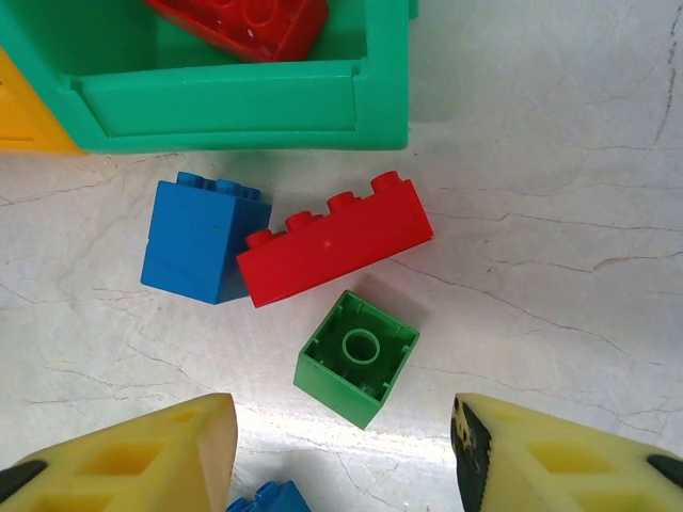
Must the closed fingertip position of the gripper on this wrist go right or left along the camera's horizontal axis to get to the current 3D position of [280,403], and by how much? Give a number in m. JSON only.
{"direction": "left", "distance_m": 0.025}

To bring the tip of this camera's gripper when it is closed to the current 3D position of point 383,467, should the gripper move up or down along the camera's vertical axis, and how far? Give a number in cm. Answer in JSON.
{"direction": "down", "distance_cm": 4.7}

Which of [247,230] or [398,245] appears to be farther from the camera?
[247,230]

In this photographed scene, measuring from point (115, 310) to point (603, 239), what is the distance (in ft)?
0.662

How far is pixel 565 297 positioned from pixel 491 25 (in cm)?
10.0

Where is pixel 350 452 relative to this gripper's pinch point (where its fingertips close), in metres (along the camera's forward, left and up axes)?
(0.074, -0.004, -0.043)

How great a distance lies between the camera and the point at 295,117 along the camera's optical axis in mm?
130

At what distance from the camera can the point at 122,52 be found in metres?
0.157

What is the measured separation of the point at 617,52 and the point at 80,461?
0.183m

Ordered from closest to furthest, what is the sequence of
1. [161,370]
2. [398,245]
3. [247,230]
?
1. [398,245]
2. [247,230]
3. [161,370]

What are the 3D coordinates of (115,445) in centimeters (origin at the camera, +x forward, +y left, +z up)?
(7.0, 3.7, -3.2)

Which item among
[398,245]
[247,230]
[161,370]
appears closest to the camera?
[398,245]

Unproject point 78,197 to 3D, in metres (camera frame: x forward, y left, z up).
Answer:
(0.195, 0.121, 0.028)

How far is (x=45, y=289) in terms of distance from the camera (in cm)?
20.2

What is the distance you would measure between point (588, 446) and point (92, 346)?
20.2cm

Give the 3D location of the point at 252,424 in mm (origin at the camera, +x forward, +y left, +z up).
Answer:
(177, 36, -70)

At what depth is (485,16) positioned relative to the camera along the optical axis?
0.490 ft

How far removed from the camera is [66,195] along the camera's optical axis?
0.197 meters

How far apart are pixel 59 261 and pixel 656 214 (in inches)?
9.76

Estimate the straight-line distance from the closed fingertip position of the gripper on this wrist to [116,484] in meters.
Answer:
0.048

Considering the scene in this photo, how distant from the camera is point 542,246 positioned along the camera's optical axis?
0.147 m

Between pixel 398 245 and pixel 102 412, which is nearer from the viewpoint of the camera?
pixel 398 245

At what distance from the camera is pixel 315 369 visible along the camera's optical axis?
0.452 feet

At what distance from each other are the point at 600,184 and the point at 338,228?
0.091 metres

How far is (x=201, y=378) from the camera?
0.182 meters

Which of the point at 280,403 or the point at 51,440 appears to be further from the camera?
the point at 51,440

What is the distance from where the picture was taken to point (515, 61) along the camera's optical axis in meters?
0.147
